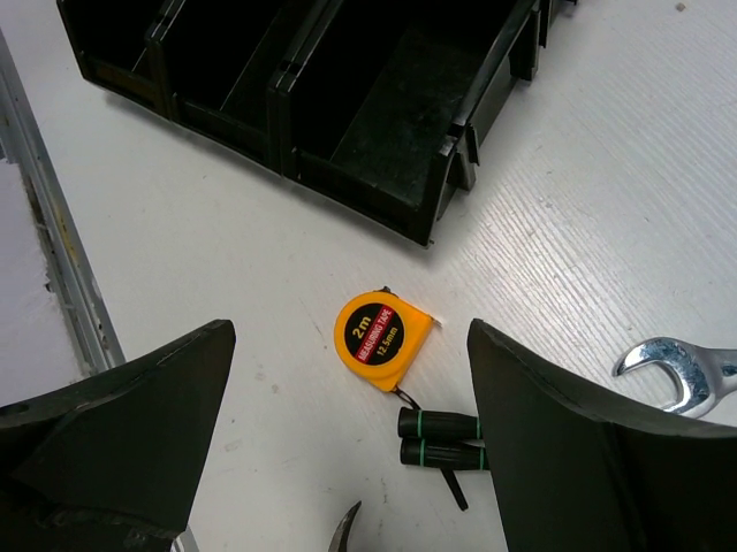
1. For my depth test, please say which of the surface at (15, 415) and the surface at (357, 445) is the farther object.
I think the surface at (357, 445).
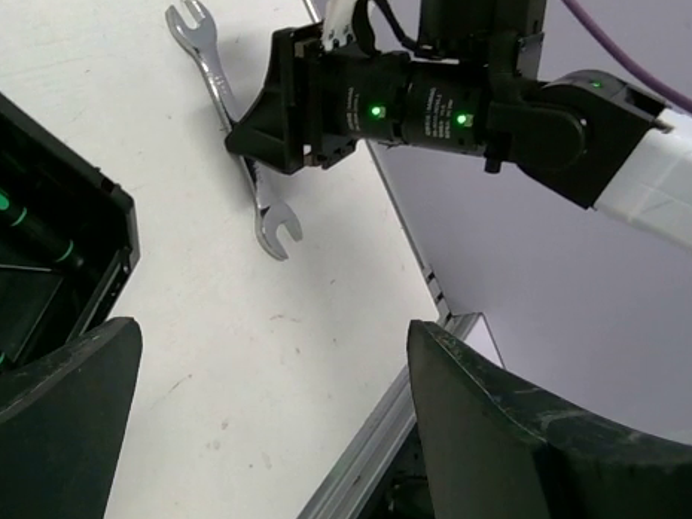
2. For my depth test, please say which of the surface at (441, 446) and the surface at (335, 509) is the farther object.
I think the surface at (335, 509).
